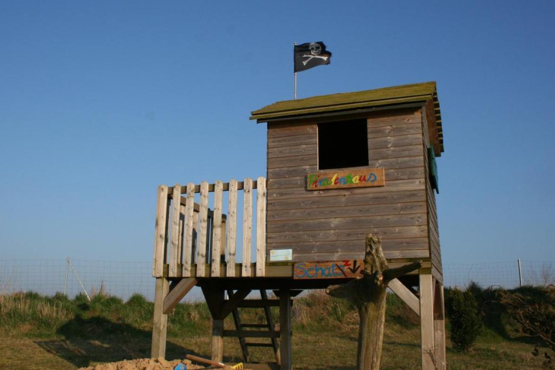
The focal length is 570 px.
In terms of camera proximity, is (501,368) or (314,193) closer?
(314,193)

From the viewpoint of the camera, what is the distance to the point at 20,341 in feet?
54.2

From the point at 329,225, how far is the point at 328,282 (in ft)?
6.47

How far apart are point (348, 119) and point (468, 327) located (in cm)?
967

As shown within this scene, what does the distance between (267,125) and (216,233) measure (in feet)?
7.71

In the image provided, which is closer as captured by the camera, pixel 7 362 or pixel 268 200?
pixel 268 200

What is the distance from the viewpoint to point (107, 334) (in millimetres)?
18539

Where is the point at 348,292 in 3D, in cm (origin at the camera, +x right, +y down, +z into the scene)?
(88, 133, 715)

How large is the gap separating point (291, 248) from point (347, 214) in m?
1.17

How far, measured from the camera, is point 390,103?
10281 mm

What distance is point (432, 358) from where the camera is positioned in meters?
9.09

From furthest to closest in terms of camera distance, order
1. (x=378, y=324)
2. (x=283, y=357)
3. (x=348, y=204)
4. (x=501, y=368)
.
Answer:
(x=501, y=368) > (x=283, y=357) > (x=348, y=204) > (x=378, y=324)

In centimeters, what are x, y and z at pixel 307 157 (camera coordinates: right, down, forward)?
(57, -51, 1084)

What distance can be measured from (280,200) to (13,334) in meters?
11.7

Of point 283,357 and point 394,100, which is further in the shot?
point 283,357

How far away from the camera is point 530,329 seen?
9.32m

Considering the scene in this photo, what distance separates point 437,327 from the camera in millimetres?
11954

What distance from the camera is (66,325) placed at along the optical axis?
1882 centimetres

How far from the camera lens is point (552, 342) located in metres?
9.01

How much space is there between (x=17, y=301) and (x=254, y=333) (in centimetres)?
1120

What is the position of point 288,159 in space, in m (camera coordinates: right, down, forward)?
(0.21, -0.48, 10.95)

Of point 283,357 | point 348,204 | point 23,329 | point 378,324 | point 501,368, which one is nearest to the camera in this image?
point 378,324

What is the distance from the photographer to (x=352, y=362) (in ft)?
48.8
